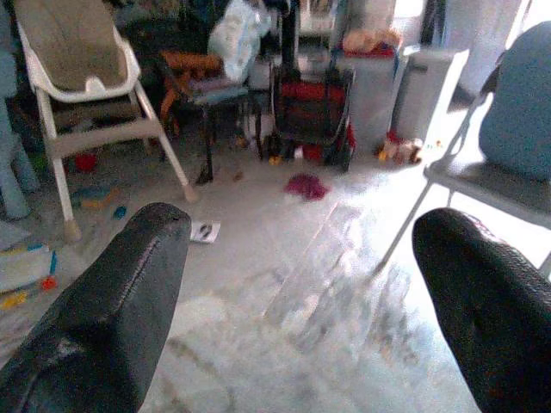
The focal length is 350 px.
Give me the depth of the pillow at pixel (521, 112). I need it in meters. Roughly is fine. The depth is 0.98 meters.
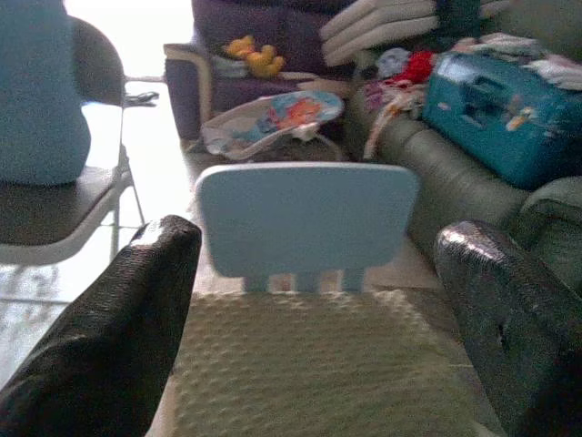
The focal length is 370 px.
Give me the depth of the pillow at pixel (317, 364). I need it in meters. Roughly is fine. The depth is 0.53 meters.
